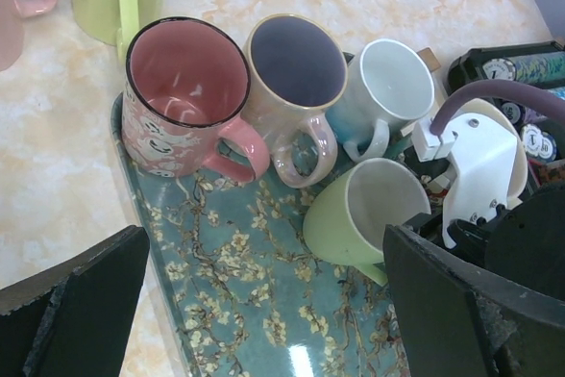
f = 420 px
- If the arm swaps the places of the pink mug at x=184, y=62 and the light green mug at x=375, y=197, which way does the light green mug at x=375, y=197 travel in the image, left or right?
1. right
2. left
- 2
- If someone who confuses left with right were asked to point at the object on the left here, which would they point at, the pink mug at x=184, y=62 or the white mug at x=363, y=127?
1. the white mug
2. the pink mug
- 1
- If air were blown at the light green mug at x=375, y=197 from the outside inward toward the photo's middle, which way would the light green mug at x=375, y=197 be pushed, left or right?
1. left
2. right
- 1
